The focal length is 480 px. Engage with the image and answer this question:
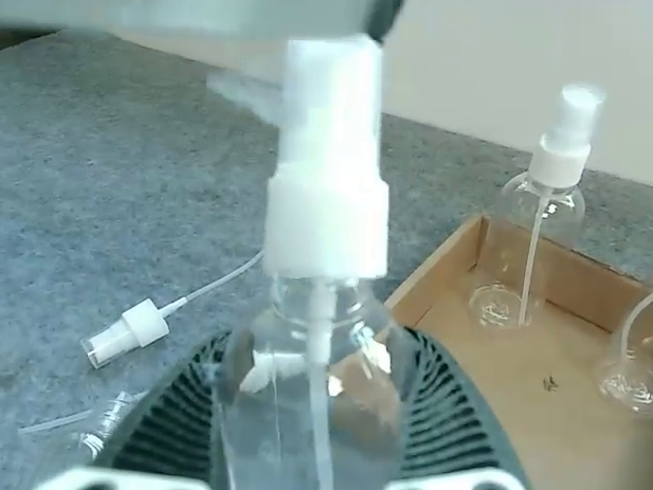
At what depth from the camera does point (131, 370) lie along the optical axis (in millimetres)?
261

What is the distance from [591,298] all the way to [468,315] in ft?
0.229

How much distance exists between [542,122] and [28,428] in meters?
0.426

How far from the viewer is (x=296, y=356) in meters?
0.091

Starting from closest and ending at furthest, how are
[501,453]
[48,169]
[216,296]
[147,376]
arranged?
[501,453] < [147,376] < [216,296] < [48,169]

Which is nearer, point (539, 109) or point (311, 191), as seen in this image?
point (311, 191)

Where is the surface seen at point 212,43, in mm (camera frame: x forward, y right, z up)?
(558, -132, 233)

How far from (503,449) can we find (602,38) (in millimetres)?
385

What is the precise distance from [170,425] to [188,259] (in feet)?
0.824

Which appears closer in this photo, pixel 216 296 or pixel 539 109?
pixel 216 296

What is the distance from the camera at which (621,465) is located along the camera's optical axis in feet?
0.723

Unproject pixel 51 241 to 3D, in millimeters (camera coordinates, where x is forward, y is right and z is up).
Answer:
(337, -191, 2)

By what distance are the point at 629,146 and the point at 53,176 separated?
0.473 meters

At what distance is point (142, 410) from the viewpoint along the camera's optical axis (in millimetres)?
83

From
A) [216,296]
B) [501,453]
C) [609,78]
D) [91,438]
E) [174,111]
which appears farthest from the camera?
[174,111]

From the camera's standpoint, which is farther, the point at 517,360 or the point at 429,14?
the point at 429,14

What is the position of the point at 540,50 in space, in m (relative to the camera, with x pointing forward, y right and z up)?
(0.385, 0.174, 0.158)

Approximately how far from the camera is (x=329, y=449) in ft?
0.312

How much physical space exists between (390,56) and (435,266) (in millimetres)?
267

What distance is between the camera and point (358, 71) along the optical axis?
7.4cm

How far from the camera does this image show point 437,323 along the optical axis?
28.2cm

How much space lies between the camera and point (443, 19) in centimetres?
41.0

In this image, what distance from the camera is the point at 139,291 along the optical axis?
30.3cm
